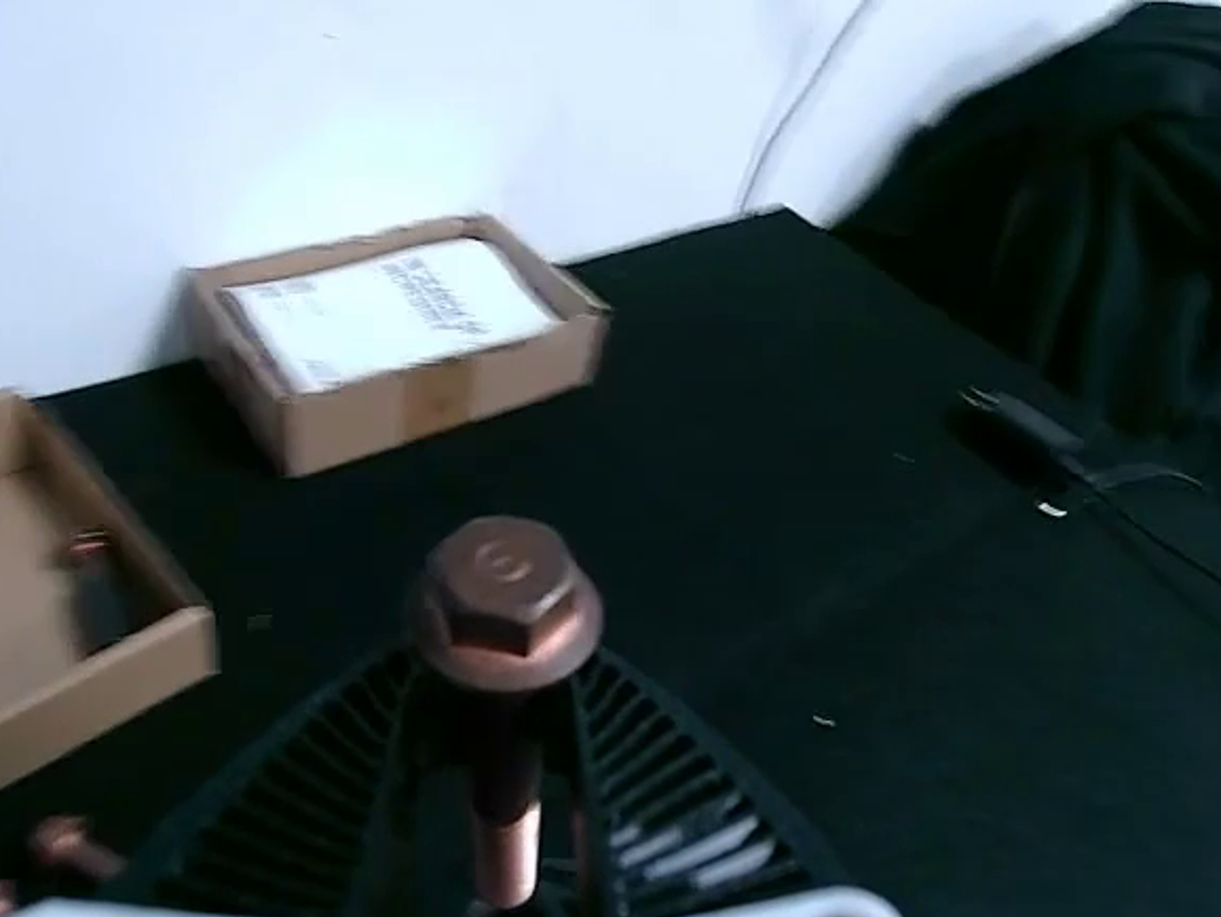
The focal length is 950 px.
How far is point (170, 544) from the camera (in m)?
0.43
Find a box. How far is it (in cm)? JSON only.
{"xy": [315, 432], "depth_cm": 45.0}
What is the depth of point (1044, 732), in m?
0.43
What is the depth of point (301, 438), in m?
0.45
